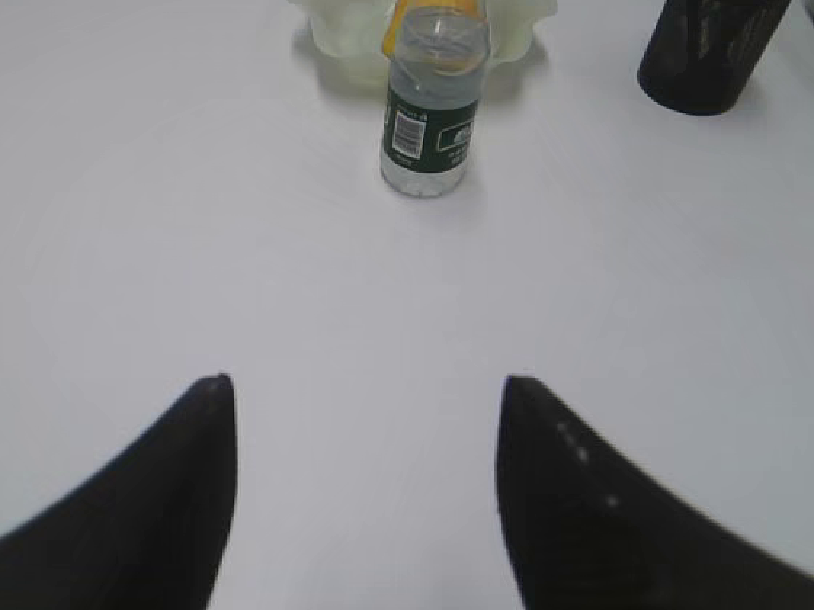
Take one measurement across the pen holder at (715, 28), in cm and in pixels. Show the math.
Actual size: about 7.6 cm
Opposite edges: (667, 1), (761, 54)
Size in pixels = sqrt((761 - 667)^2 + (54 - 1)^2) = 108 px
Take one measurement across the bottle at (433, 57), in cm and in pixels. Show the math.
Actual size: about 5.7 cm
Opposite edges: (389, 56), (487, 59)
Size in pixels = sqrt((487 - 389)^2 + (59 - 56)^2) = 98 px
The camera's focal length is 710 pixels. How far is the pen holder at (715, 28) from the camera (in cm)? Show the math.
Depth = focal length * actual size / size in pixels = 710 * 7.6 / 108 = 50.0 cm
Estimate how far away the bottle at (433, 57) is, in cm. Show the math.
Depth = focal length * actual size / size in pixels = 710 * 5.7 / 98 = 41.3 cm
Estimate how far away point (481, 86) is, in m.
0.434
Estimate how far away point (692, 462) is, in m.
0.365
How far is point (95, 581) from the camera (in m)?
0.064
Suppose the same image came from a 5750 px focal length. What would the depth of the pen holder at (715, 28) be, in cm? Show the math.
Depth = focal length * actual size / size in pixels = 5750 * 7.6 / 108 = 404.6 cm
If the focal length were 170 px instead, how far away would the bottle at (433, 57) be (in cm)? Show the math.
Depth = focal length * actual size / size in pixels = 170 * 5.7 / 98 = 9.9 cm
